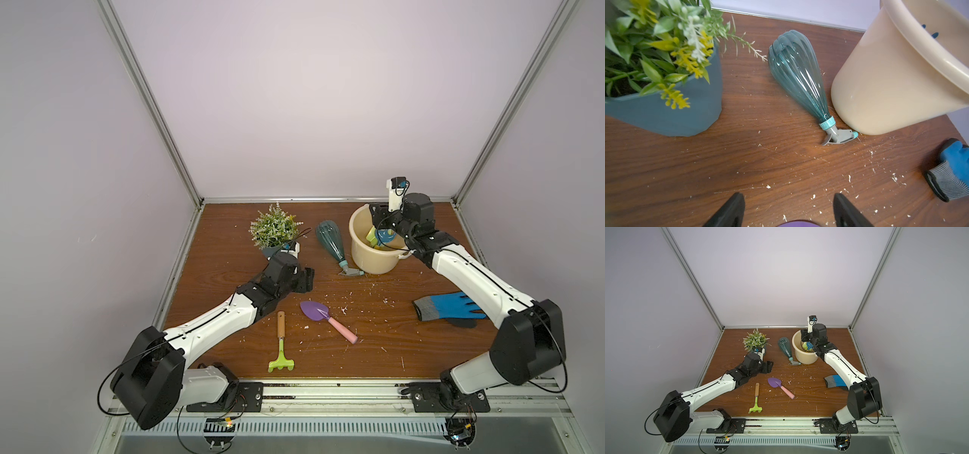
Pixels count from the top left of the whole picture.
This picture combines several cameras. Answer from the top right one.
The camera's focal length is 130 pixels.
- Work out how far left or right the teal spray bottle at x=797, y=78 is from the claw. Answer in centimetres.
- 1.9 centimetres right.
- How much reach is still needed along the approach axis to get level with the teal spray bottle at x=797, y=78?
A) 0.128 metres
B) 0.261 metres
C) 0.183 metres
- C
